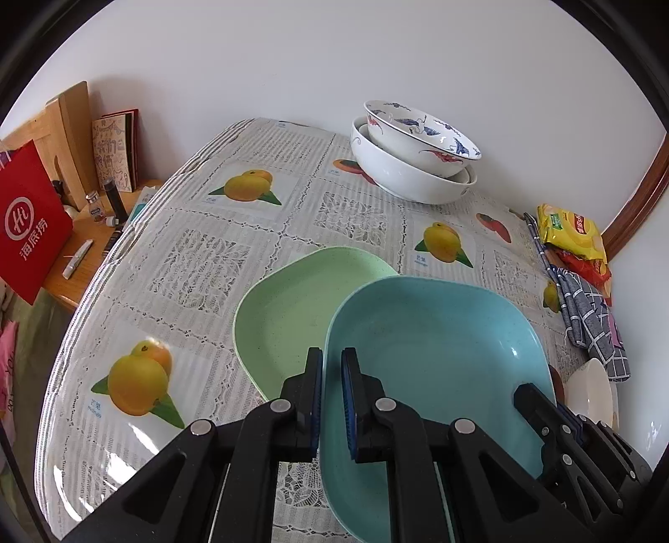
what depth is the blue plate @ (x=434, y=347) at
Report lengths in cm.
14.7 centimetres
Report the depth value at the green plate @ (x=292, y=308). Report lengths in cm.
19.9 centimetres
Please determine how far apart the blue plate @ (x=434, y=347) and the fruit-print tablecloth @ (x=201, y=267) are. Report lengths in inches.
7.8 inches
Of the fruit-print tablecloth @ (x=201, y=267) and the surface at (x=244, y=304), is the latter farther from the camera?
No
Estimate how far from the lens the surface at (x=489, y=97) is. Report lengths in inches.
11.7 inches
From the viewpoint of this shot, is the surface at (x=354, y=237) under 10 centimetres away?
No
